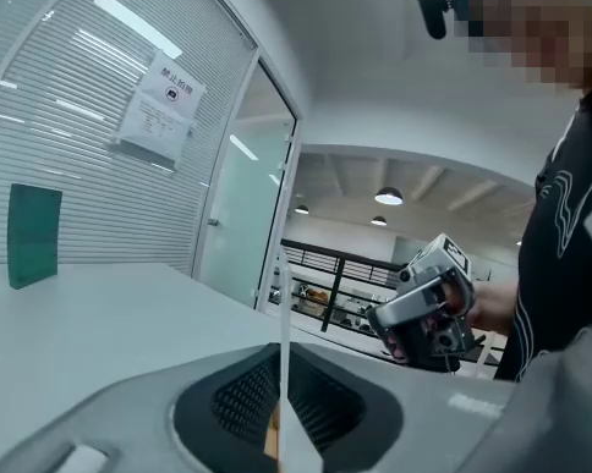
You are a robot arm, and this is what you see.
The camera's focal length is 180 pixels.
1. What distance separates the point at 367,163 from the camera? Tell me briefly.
Maybe 4.13 metres.
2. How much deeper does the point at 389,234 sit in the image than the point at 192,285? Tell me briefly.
About 4.79 metres further away.
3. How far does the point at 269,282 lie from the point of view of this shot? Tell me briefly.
It's 1.95 metres away.
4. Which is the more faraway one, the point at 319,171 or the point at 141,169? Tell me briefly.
It would be the point at 319,171.
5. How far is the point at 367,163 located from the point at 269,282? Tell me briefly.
The distance is about 3.70 metres.
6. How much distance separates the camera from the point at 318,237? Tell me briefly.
Approximately 5.82 metres.
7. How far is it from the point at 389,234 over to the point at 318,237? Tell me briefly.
About 2.21 metres, straight-line.
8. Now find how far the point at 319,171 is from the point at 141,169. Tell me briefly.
Estimated: 4.73 metres.
